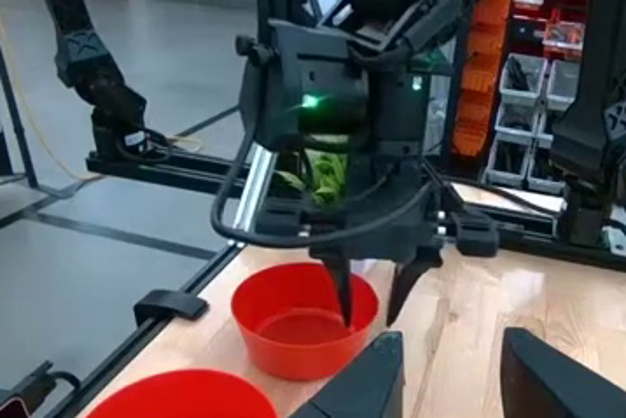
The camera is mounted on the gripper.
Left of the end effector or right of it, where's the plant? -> left
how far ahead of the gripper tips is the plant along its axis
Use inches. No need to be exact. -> 16in
